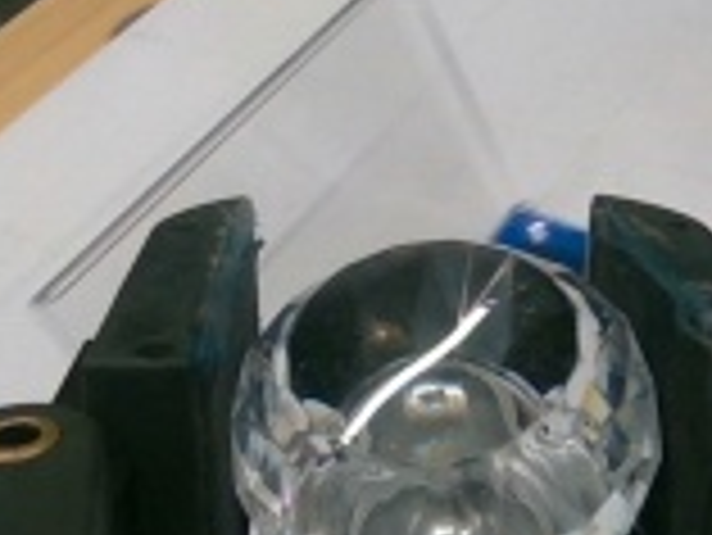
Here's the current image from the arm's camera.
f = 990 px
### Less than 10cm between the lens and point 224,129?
no

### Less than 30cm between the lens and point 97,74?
no

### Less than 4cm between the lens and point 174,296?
no

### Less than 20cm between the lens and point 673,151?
no

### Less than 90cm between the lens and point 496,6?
yes

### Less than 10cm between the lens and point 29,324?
no

